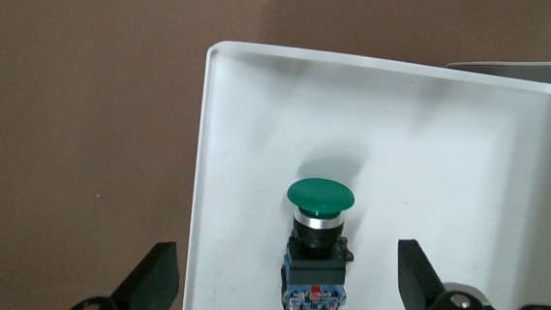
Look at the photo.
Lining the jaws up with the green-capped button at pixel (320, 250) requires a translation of 1 inch right and 1 inch down.
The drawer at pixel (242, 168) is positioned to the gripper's left.
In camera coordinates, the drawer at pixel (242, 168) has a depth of 9 inches.
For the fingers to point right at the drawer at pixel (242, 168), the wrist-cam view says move up.
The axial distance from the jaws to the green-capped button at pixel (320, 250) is 2 inches.
